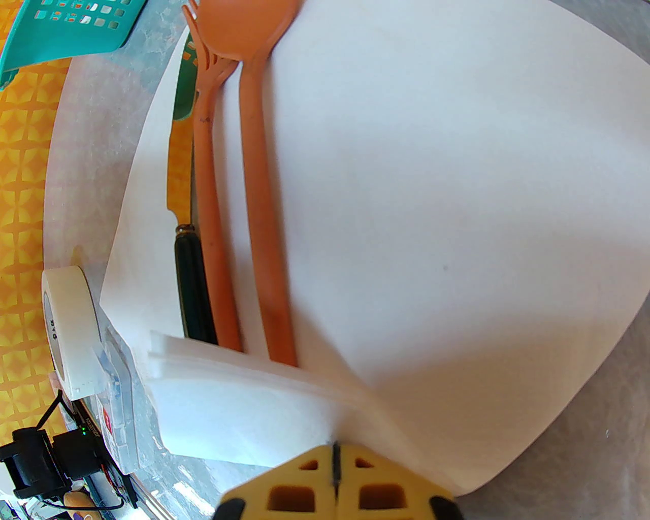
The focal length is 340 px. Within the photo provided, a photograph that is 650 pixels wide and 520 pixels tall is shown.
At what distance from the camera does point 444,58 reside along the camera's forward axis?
2.42 inches

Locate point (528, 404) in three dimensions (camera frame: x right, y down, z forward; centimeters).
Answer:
(4.3, 2.7, 6.1)

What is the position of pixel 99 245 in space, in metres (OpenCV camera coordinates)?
(-0.158, -0.024, 0.192)

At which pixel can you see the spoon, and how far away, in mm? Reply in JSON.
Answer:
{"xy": [259, 203], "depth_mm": 91}

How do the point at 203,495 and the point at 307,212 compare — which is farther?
the point at 203,495

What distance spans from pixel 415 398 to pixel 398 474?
0.019 metres

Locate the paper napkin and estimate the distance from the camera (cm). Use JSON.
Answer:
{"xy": [431, 229], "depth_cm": 7.0}

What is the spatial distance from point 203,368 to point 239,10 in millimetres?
109

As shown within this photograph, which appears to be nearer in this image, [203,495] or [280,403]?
[280,403]

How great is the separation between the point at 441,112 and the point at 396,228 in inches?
1.12

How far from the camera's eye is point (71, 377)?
0.633 feet

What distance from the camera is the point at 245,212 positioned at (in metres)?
0.100

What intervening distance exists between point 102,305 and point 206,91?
0.568 ft

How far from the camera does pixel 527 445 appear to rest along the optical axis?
6.0cm

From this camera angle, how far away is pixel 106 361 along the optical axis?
0.181 metres

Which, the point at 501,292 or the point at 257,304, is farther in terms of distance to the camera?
the point at 257,304

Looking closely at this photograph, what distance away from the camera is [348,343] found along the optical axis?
0.085 m

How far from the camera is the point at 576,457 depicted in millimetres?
53

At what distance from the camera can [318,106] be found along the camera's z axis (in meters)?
0.082
